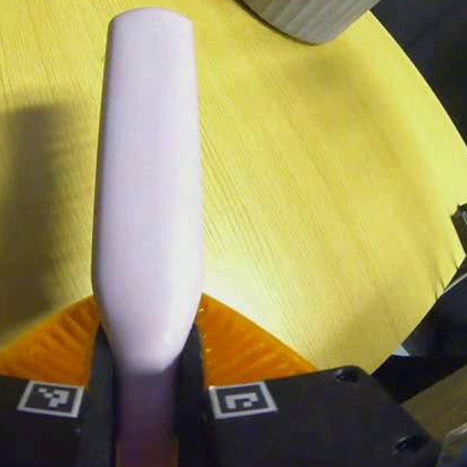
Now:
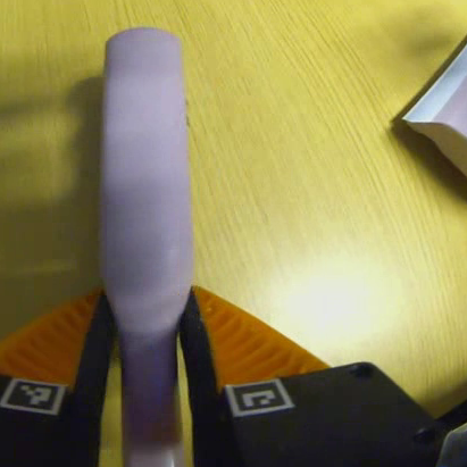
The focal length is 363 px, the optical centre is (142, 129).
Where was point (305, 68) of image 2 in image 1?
hidden
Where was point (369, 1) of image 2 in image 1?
[232, 57]
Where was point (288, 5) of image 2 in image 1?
hidden
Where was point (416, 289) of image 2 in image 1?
[283, 304]
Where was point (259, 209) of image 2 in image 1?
hidden
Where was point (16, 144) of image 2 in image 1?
out of view
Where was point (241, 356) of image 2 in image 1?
on the gripper
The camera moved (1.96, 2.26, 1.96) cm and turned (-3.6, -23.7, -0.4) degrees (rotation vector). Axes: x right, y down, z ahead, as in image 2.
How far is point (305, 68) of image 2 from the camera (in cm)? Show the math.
Match in image 1: hidden, so can't triangulate
Depth ≈ 19.2 cm
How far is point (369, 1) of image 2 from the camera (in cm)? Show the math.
Match in image 1: (232, 57)
Lens distortion: too large to triangulate
Depth ≈ 21.9 cm
